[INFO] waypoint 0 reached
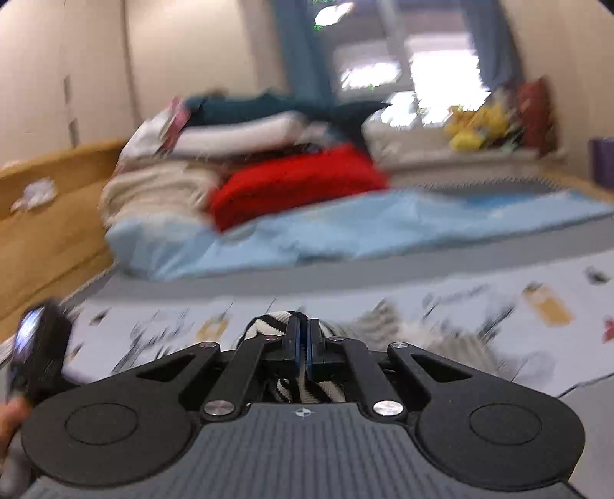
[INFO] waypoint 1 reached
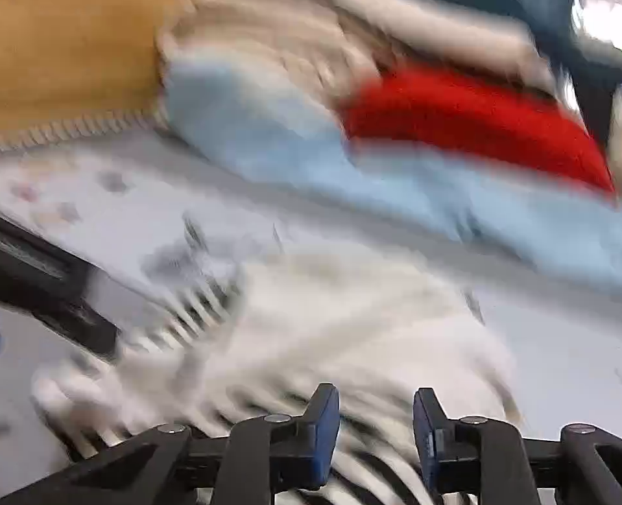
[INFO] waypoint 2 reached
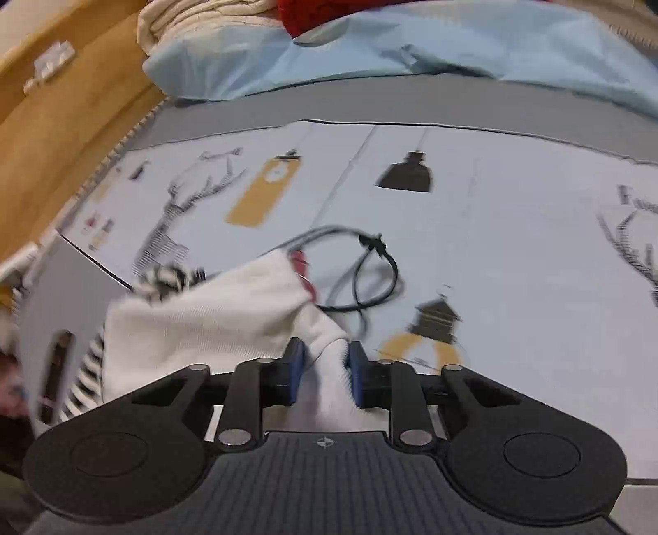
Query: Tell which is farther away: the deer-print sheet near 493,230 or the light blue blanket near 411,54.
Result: light blue blanket
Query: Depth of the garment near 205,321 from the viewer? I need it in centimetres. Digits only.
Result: 14.8
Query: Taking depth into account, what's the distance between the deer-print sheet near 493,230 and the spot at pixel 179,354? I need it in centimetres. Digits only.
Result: 23.5
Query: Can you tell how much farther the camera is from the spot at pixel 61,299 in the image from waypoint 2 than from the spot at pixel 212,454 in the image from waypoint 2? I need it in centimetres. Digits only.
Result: 37.3
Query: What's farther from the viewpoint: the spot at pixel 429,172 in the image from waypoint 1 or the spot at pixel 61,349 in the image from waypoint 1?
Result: spot at pixel 429,172 in the image from waypoint 1
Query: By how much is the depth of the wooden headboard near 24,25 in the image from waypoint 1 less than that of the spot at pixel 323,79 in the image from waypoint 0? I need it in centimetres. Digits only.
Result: 85.8
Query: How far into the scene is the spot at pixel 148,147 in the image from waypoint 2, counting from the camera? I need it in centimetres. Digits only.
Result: 68.3
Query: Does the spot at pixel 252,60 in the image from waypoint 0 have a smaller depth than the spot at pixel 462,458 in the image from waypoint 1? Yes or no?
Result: No.
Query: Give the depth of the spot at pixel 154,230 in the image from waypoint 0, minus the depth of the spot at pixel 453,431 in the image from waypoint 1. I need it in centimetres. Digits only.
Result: 77.8
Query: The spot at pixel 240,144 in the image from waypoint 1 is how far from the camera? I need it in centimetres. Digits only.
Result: 100.9
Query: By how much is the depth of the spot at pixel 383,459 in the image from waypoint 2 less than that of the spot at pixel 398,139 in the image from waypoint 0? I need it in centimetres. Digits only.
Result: 111.4
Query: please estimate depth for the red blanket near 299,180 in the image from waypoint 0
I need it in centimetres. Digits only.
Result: 76.6
